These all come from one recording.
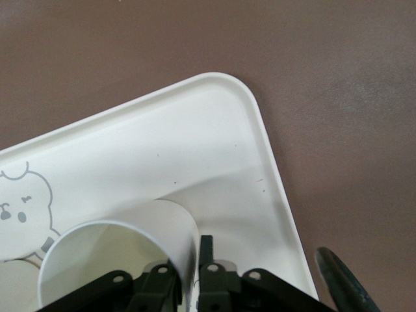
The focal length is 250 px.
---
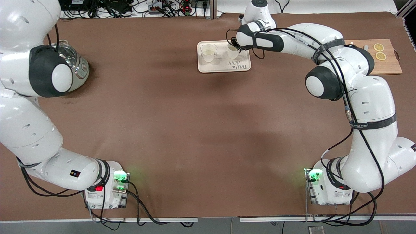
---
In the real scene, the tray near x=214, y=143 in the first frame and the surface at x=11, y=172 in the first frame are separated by 18.3 centimeters, point to point.
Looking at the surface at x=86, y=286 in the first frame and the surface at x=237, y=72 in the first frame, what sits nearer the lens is the surface at x=86, y=286 in the first frame.
